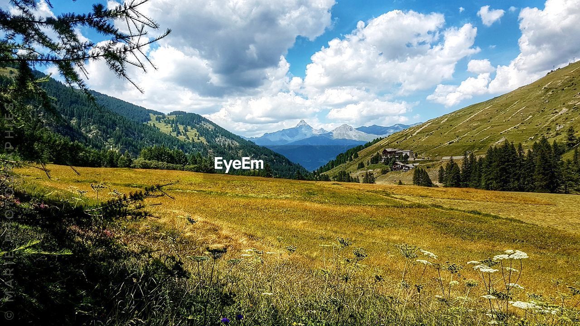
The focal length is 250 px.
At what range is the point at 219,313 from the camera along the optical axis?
3.72 meters

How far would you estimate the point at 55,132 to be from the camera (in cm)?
367

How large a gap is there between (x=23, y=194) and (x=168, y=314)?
252 cm

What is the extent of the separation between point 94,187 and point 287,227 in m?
15.1

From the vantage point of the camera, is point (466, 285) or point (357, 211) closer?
point (466, 285)

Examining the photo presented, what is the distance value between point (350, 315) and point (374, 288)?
5.53 feet

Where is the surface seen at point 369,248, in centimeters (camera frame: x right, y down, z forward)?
(545, 585, 1734)

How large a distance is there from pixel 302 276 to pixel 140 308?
521cm

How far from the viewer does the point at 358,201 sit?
136 ft

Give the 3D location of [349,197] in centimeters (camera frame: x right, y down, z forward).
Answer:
(1002, 587, 4312)

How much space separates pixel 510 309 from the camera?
998 centimetres

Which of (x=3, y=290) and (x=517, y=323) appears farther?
(x=517, y=323)

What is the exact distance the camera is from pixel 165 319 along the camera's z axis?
3.39m

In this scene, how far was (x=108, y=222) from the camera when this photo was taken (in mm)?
3535

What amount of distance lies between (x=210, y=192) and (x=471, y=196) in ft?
162

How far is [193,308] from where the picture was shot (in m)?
3.70

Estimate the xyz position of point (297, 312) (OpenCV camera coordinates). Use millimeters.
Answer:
(124, 2468, 4207)

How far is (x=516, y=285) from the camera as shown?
537 centimetres

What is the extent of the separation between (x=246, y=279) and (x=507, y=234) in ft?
96.5

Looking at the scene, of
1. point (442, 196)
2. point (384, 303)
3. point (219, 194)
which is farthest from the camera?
point (442, 196)

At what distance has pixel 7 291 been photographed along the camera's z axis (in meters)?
2.30

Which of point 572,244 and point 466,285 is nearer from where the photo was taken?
point 466,285

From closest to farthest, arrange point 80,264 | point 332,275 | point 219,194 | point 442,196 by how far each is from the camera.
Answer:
1. point 80,264
2. point 332,275
3. point 219,194
4. point 442,196
